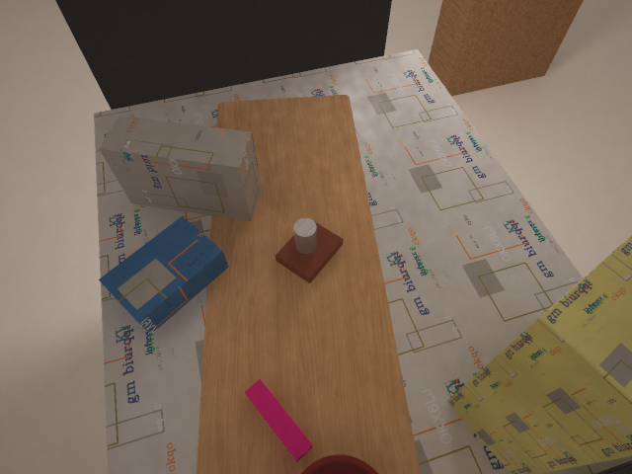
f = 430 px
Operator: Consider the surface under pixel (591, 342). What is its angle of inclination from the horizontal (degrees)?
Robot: 0
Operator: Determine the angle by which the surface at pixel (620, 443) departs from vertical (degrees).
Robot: 0
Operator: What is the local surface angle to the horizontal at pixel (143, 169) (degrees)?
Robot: 90
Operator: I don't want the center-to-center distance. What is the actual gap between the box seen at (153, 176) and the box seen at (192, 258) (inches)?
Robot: 1.3
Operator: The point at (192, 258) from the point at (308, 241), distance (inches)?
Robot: 5.4
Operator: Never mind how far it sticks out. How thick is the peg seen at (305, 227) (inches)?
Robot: 1.1
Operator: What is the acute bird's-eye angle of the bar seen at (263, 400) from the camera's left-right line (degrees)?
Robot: 49
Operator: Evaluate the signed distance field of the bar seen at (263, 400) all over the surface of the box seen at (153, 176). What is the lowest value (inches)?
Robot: 8.4
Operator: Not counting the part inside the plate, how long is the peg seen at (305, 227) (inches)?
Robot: 1.5
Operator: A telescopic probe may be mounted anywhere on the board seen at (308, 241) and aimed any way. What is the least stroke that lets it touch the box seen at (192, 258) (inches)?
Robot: 2.3
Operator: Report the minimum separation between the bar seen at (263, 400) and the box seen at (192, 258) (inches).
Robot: 5.1
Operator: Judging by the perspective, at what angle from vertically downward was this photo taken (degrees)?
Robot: 33
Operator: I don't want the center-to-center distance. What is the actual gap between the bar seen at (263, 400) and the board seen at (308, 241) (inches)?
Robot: 5.1
